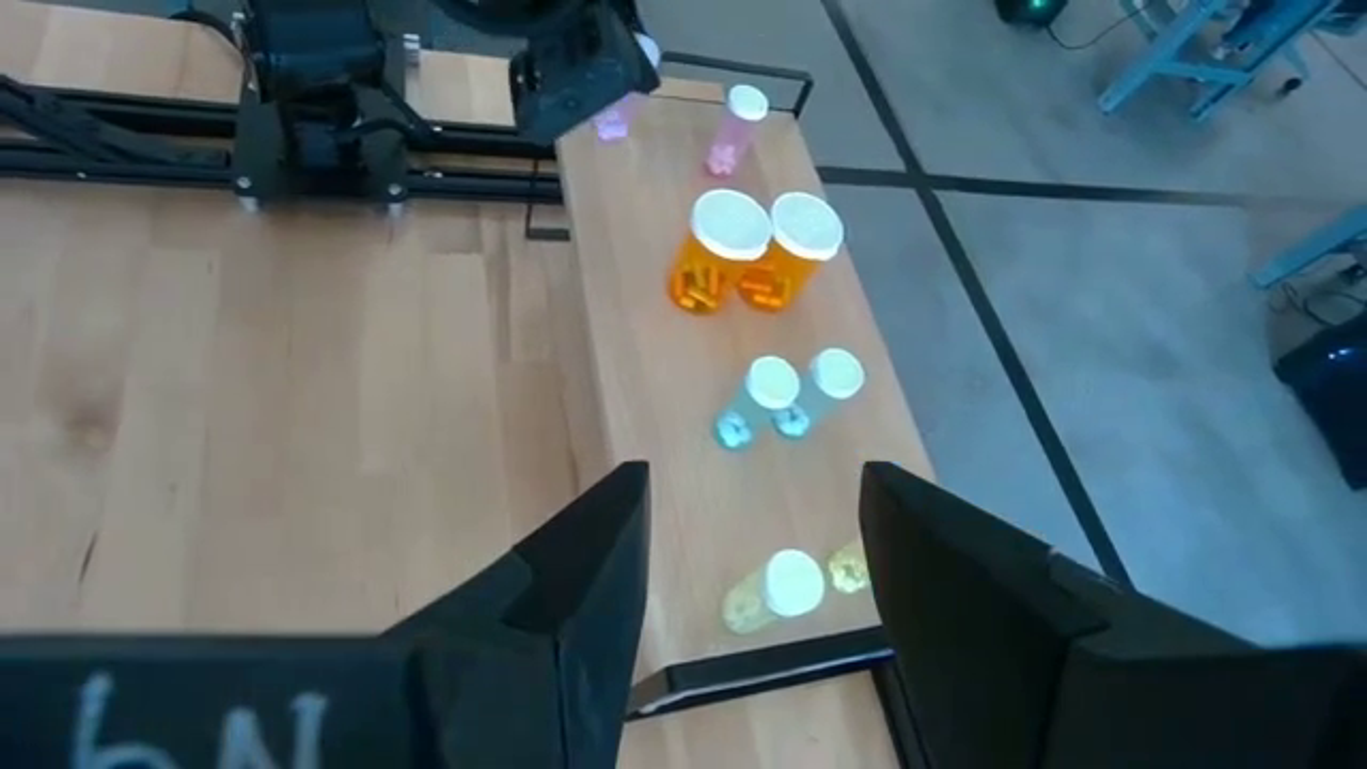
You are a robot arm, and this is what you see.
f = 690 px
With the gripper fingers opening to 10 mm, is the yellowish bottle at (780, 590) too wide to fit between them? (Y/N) Y.
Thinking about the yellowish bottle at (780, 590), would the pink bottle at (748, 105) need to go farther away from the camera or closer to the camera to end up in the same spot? Closer.
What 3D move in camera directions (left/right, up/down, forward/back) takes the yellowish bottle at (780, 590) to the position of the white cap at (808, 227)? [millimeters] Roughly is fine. 32 mm to the right, 177 mm up and 114 mm forward.
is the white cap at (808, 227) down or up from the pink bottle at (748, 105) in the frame Down.
